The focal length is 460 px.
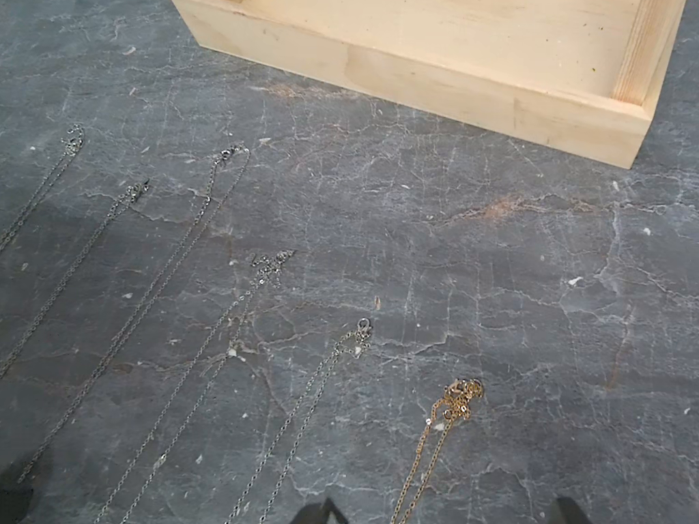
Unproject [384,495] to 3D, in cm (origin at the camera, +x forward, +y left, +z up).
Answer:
(19.9, -1.7, -9.6)

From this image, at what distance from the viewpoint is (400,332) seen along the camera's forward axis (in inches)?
9.04

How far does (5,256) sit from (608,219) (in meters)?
0.349

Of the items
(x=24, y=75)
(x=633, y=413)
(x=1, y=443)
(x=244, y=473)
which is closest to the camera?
(x=633, y=413)

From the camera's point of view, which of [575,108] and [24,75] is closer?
[575,108]

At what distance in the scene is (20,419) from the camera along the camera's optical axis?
0.263 meters

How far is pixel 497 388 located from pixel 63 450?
21.1 cm

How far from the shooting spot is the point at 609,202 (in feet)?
0.754

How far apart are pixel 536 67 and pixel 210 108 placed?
0.708 feet

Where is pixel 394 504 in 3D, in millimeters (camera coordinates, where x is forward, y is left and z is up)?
(196, -21, -99)

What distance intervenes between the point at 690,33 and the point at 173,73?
35.2 centimetres

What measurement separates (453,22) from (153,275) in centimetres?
24.4

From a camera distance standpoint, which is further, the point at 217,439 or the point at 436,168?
the point at 436,168

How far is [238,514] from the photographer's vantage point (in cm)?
21.3

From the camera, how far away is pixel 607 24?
0.282 m

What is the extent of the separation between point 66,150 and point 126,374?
0.539 feet

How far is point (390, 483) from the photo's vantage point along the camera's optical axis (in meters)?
0.200

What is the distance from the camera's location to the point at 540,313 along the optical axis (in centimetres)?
21.5

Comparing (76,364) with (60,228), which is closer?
(76,364)

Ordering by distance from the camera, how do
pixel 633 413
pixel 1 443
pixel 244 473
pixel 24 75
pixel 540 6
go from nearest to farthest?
1. pixel 633 413
2. pixel 244 473
3. pixel 1 443
4. pixel 540 6
5. pixel 24 75

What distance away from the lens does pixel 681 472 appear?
169 millimetres

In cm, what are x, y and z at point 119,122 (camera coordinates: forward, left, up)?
(34.7, 14.8, 8.6)

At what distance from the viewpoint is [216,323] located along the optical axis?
0.851 feet
